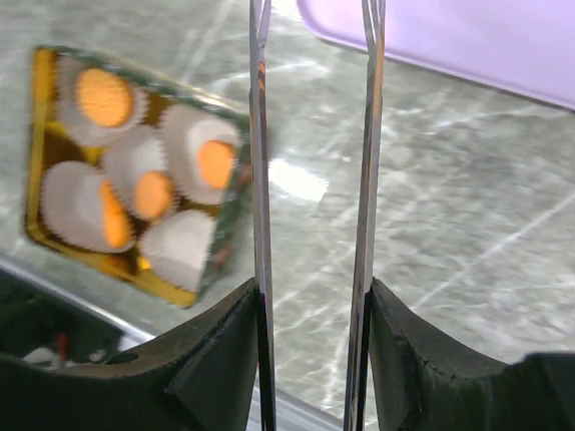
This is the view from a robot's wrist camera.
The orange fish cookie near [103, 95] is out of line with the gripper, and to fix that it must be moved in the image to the right.
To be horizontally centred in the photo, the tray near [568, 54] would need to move left.
